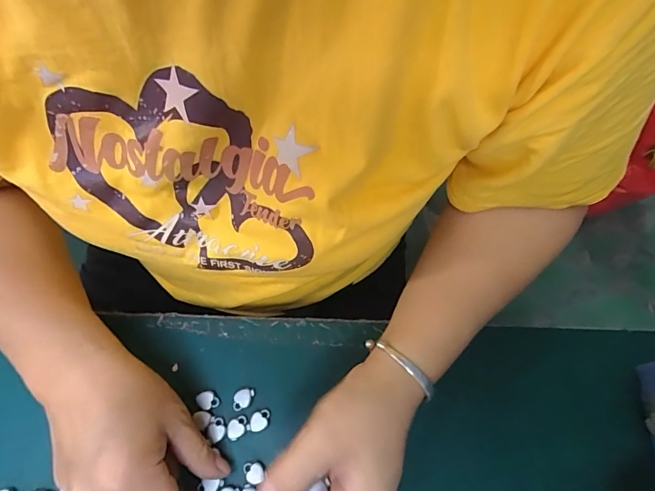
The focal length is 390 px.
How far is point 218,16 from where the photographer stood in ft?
0.499

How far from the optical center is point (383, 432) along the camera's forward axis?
0.221 m

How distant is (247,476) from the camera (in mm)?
273

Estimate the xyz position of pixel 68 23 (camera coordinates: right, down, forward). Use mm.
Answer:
(-105, -90, 161)

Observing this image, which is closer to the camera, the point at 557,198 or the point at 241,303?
the point at 557,198

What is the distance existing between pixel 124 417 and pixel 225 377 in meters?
0.085

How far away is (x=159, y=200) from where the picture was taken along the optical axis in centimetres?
23.0

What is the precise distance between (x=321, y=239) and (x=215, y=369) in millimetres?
156

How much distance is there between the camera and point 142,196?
0.228 metres

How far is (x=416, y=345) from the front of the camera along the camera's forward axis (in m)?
0.278

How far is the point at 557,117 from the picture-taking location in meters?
0.167

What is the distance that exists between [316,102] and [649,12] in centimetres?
12.1

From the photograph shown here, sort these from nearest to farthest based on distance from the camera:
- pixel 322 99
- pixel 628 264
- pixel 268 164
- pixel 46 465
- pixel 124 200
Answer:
1. pixel 322 99
2. pixel 268 164
3. pixel 124 200
4. pixel 46 465
5. pixel 628 264

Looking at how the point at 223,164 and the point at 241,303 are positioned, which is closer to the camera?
the point at 223,164

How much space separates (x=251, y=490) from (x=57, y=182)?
23.0cm

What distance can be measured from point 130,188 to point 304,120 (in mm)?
116

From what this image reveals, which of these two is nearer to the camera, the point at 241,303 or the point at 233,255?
the point at 233,255

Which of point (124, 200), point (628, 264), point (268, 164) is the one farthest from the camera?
point (628, 264)

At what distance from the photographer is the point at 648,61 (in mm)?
162

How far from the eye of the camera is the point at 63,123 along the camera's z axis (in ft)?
0.662

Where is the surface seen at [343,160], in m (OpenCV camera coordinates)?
(0.007, -0.038, 0.176)

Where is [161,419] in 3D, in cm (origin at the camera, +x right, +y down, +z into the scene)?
(-10.0, 10.5, 23.8)

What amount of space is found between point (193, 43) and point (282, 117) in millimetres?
46
